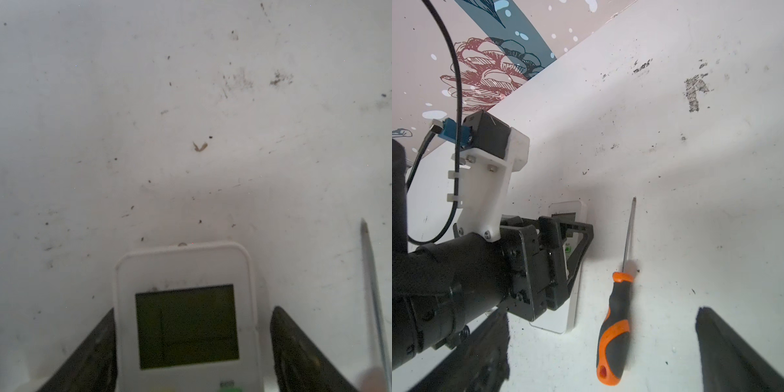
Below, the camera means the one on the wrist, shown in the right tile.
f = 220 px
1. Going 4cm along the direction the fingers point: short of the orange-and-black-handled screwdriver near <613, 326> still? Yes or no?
yes
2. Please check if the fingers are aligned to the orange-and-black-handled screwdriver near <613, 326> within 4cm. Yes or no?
no
